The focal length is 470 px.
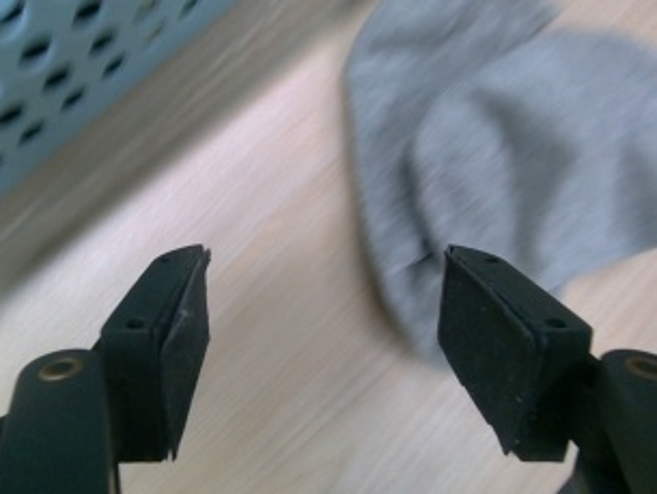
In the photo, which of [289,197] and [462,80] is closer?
[289,197]

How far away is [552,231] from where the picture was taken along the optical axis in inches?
7.50

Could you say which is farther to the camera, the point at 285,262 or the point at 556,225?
the point at 556,225

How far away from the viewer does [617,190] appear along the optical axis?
0.199m

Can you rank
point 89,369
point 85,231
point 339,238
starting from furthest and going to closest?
1. point 339,238
2. point 85,231
3. point 89,369

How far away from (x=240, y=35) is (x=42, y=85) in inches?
3.05

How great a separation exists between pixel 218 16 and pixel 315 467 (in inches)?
6.34

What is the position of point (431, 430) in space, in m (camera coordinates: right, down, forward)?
(0.037, 0.067, 0.176)

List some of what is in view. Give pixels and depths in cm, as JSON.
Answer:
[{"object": "grey cloth", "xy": [537, 132], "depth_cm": 19.3}]

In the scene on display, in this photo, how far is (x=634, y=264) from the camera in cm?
20.0

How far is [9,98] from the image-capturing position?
0.100 meters

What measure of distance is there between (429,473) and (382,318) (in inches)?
2.35

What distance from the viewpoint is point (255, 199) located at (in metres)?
0.162

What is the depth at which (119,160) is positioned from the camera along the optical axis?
15.1cm

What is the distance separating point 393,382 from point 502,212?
0.077 metres

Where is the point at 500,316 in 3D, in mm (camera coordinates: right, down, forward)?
(29, 12, 83)

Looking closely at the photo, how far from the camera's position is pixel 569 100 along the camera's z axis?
0.650 feet

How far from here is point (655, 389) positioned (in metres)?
0.066
